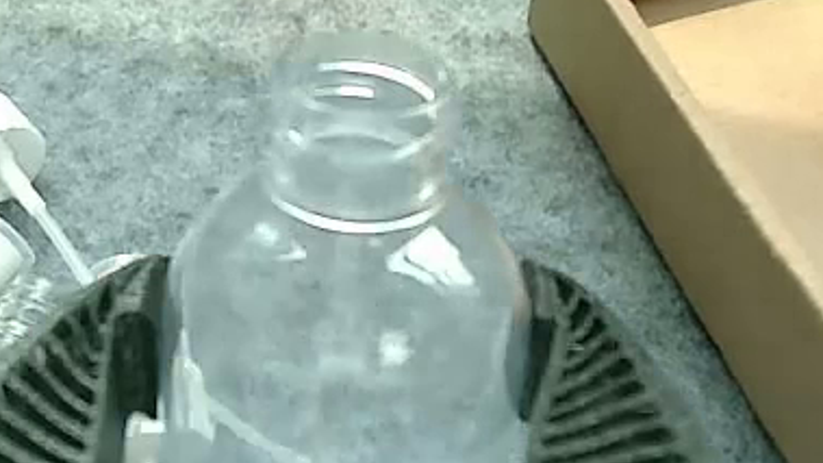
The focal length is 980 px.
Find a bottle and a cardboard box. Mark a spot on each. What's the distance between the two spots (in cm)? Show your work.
Bottle: pixel (350, 309), depth ≈ 10.9 cm
Cardboard box: pixel (745, 70), depth ≈ 26.2 cm
Offset across the image ≈ 11.8 cm
Depth offset = 26.2 − 10.9 = 15.3 cm
Straight-line distance = √(offset across the image² + depth offset²) = √(11.8² + 15.3²) = 19.3 cm
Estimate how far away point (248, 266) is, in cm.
11.3
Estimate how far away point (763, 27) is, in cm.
27.0
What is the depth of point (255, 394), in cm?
11.2
